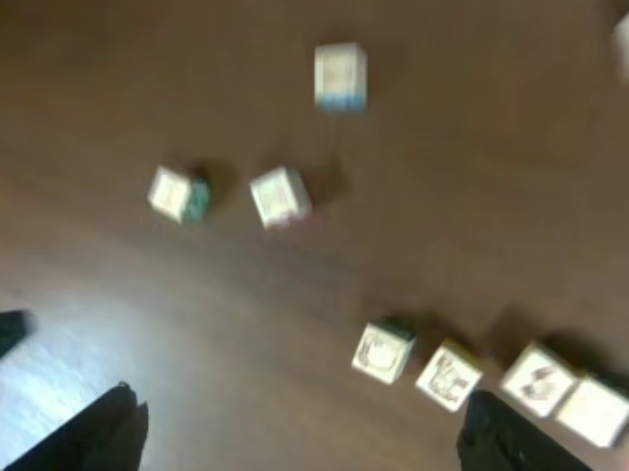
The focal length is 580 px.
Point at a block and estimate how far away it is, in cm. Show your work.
Position in the image: (341, 59)
Edges: (315, 77), (364, 77)
Size in pixels = 364 - 315 = 49 px
Physical size: about 3.5 cm
Depth = focal length * physical size / size in pixels = 580 * 3.5 / 49 = 41.4 cm
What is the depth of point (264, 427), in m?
0.440
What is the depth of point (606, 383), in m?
0.349
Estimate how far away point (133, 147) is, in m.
0.497
